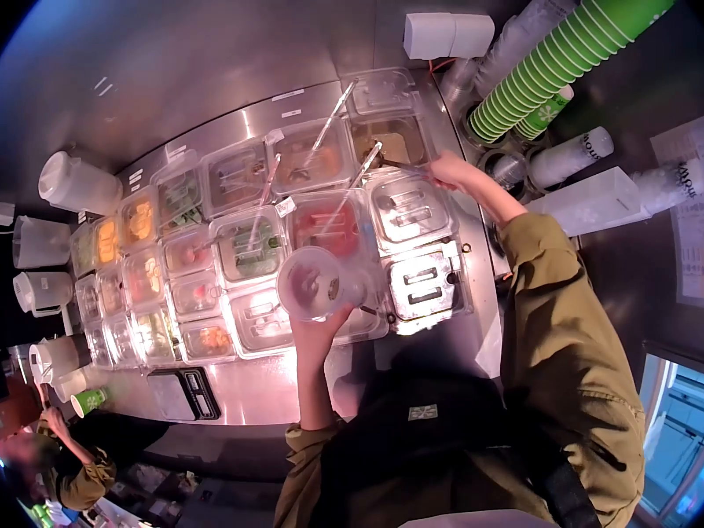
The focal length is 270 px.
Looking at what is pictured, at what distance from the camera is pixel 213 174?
55.9cm

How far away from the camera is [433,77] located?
55.4cm

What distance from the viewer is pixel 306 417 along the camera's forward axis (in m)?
0.352

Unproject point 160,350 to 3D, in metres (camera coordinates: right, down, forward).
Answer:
(-0.511, 0.227, 0.563)

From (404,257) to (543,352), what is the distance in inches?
13.69

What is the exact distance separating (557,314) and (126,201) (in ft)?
3.178

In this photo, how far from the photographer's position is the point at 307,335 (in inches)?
13.54

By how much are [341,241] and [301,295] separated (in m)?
0.218

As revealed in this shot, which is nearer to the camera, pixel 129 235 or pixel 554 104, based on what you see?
pixel 554 104

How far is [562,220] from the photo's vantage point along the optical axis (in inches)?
14.39

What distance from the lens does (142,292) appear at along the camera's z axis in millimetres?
576

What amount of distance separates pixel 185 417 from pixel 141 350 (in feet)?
0.727

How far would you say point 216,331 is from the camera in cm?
63.0

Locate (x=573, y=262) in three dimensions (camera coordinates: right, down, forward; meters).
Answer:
(0.279, -0.002, 0.260)

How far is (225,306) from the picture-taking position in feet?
1.830

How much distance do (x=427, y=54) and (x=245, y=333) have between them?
74.6cm

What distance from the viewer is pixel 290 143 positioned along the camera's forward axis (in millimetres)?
546

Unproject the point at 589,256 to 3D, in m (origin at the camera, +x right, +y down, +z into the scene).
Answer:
(0.637, -0.020, 0.523)

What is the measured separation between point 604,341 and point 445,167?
32.4cm
